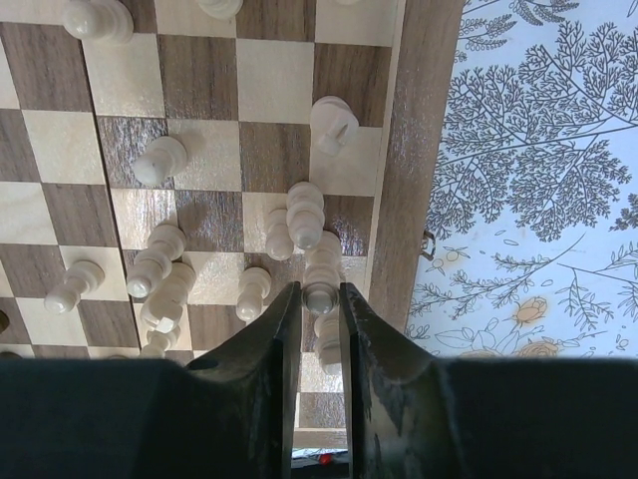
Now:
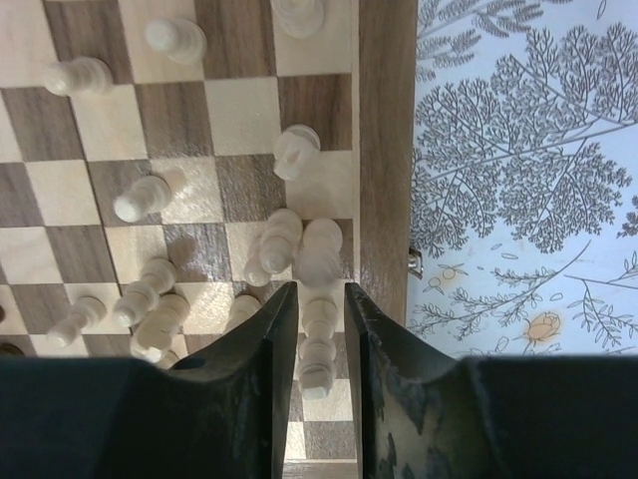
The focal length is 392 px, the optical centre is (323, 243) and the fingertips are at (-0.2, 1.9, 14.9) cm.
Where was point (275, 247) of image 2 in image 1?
[308, 223]
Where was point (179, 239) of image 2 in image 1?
[191, 205]
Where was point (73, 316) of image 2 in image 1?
[70, 281]
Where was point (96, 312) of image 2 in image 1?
[95, 278]
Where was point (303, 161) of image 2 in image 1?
[349, 136]
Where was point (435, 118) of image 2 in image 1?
[460, 101]
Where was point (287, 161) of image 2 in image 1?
[332, 135]
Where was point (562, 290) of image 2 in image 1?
[553, 277]
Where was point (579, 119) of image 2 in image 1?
[594, 115]
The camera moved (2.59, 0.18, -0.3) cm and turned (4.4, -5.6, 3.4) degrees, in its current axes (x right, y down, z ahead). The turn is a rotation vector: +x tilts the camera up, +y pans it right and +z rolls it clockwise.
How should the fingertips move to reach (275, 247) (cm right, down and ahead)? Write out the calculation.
In image 1: (308, 223)
Lens distortion: small
Corrected for the turn = (308, 223) rotated by (-4.4, 5.6, -3.4) degrees = (346, 253)
Shift in x = 346 - 275 = 71 px
Pixels from centre = 346 - 323 = 23 px
Depth = (focal length · move right - pixels from centre · move ahead) / shift = (392 · 2.59 - 23 · (-0.3)) / 71 = (1015.28 - (-6.9)) / 71 = 1022.18 / 71 = 14.4 cm
Right of the camera = (x - centre x) · depth / focal length = (275 - 323) · 14.4 / 392 = -1.8 cm
Down from the camera = (y - centre y) · depth / focal length = (247 - 243) · 14.4 / 392 = 0.1 cm
Offset = (right, down, depth) - fingertips = (-1.8, 0.1, 14.4) - (-0.2, 1.9, 14.9) = (-1.6, -1.8, -0.5) cm
Between the fingers? maybe
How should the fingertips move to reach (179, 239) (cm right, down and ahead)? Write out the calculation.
In image 1: (191, 205)
Lens distortion: small
Corrected for the turn = (191, 205) rotated by (-4.4, 5.6, -3.4) degrees = (232, 242)
Shift in x = 232 - 179 = 53 px
Pixels from centre = 232 - 323 = -91 px
Depth = (focal length · move right - pixels from centre · move ahead) / shift = (392 · 2.59 - (-91) · (-0.3)) / 53 = (1015.28 - 27.3) / 53 = 987.98 / 53 = 18.6 cm
Right of the camera = (x - centre x) · depth / focal length = (179 - 323) · 18.6 / 392 = -6.8 cm
Down from the camera = (y - centre y) · depth / focal length = (239 - 243) · 18.6 / 392 = -0.2 cm
Offset = (right, down, depth) - fingertips = (-6.8, -0.2, 18.6) - (-0.2, 1.9, 14.9) = (-6.6, -2.1, 3.7) cm
Between the fingers? no
